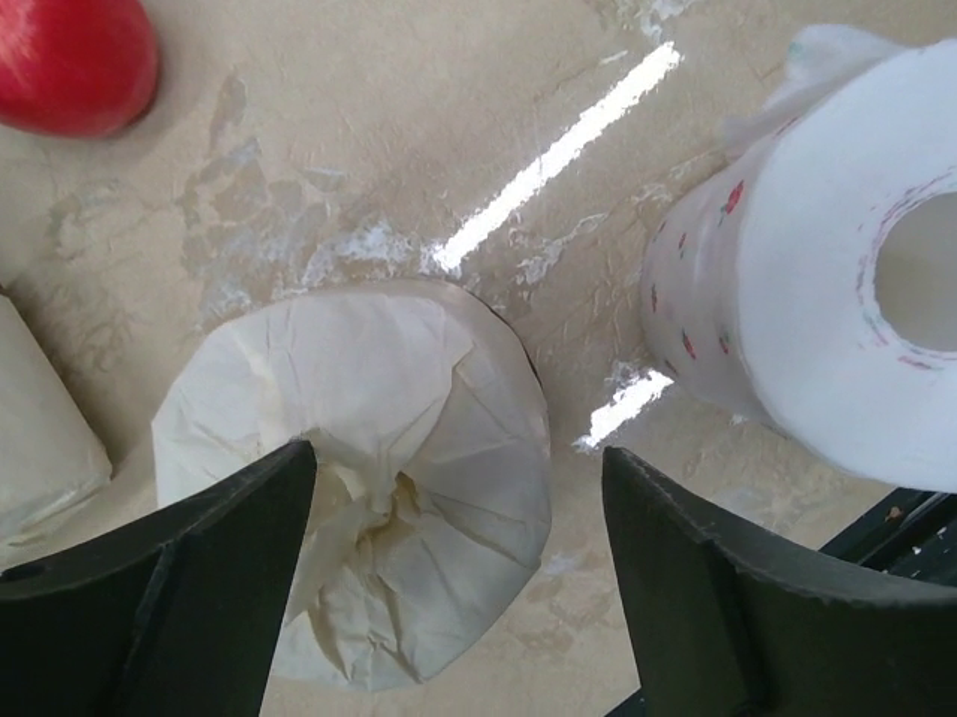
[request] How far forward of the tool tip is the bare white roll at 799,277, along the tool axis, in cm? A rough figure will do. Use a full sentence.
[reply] Ignoring sideways offset, the bare white roll at 799,277 is ahead of the fingertips along the approach axis by 3 cm.
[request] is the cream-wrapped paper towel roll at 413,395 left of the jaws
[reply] yes
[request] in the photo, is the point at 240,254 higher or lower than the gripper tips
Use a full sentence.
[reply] The point at 240,254 is higher in the photo.
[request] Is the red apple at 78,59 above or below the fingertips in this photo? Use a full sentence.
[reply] In the photo, the red apple at 78,59 is above the fingertips.
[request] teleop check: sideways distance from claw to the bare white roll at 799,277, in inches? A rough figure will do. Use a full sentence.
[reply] I need to move sideways to line up with the bare white roll at 799,277, and the move is 3 in right.
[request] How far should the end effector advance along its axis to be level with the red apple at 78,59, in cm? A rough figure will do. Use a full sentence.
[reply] For the fingertips to be even with the red apple at 78,59, the arm must advance 14 cm.
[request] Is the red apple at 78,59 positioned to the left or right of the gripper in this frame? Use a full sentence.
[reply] In this image, the red apple at 78,59 sits on the gripper's left.
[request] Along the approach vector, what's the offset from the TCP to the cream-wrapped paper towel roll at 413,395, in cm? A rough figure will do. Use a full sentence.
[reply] The remaining forward travel before the fingers are even with the cream-wrapped paper towel roll at 413,395 is 1 cm.
